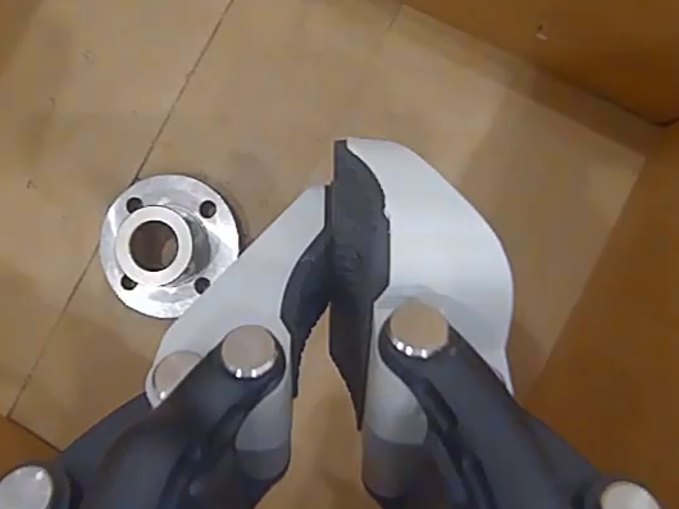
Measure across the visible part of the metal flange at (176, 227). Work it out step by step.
Real span ≈ 5.5 cm
Edge pixels: (112, 291), (216, 189)
Span in the image = √((216 − 112)² + (291 − 189)²) = 146 px
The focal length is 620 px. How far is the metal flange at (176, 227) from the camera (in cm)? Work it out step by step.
Depth = focal length × real span ÷ span in the image = 620 × 5.5 ÷ 146 = 23.4 cm
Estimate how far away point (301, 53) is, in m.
0.244
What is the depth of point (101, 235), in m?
0.241
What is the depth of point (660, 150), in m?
0.218
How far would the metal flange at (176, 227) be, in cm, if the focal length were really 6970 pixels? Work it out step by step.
Depth = focal length × real span ÷ span in the image = 6970 × 5.5 ÷ 146 = 262.6 cm
